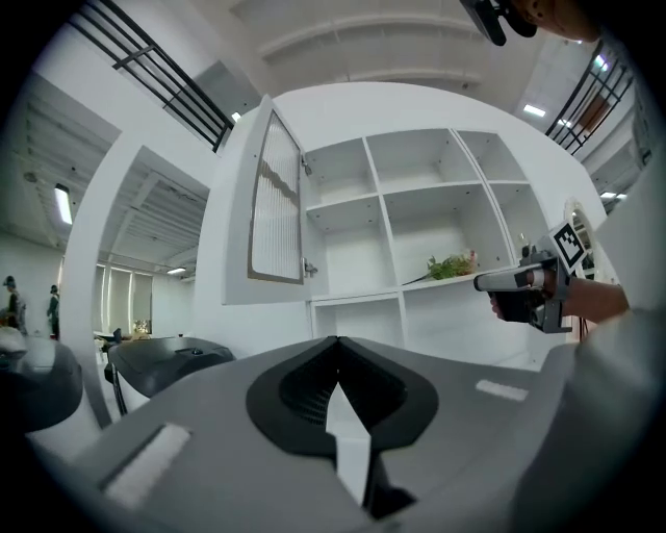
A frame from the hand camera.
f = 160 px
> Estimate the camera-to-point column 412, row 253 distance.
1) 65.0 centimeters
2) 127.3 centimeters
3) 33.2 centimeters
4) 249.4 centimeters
1
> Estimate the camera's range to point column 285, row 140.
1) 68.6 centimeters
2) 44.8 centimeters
2
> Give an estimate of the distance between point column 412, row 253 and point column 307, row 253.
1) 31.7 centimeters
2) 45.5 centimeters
2
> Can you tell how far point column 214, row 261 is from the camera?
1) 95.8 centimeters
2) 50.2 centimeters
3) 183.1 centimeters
1
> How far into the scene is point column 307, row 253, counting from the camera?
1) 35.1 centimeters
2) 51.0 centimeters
2
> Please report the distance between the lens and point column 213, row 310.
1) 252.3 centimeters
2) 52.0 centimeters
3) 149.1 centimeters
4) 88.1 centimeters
4
